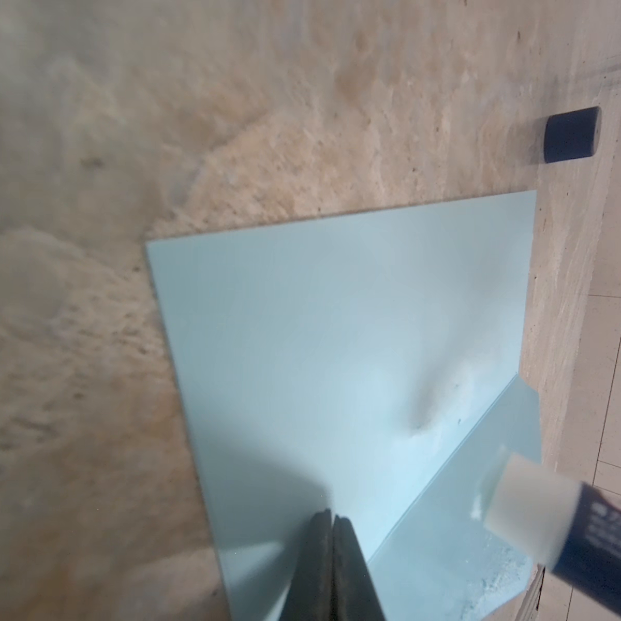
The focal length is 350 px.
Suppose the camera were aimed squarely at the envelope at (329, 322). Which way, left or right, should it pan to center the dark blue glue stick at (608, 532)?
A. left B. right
B.
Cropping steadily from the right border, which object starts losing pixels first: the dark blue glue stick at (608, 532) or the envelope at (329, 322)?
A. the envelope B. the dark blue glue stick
B.
